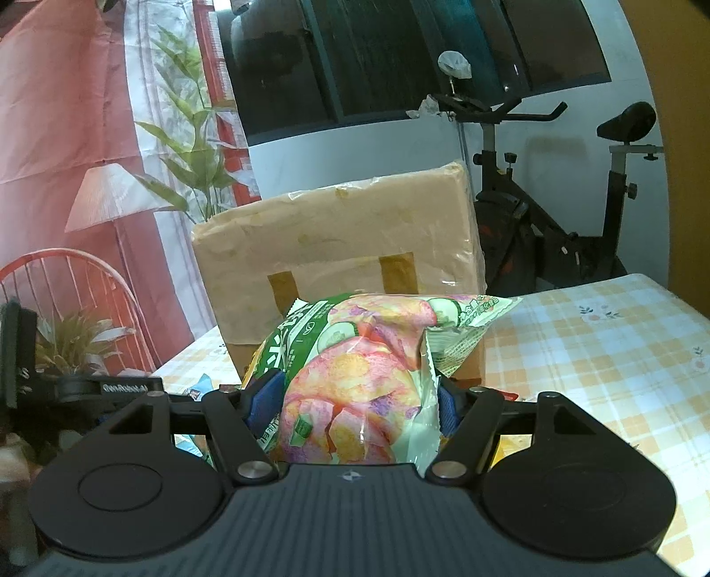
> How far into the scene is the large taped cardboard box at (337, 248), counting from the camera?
268 mm
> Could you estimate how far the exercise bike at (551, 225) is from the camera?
1031 mm
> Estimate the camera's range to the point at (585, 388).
245 mm
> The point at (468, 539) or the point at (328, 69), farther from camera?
the point at (328, 69)
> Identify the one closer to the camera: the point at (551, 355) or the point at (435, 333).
the point at (435, 333)
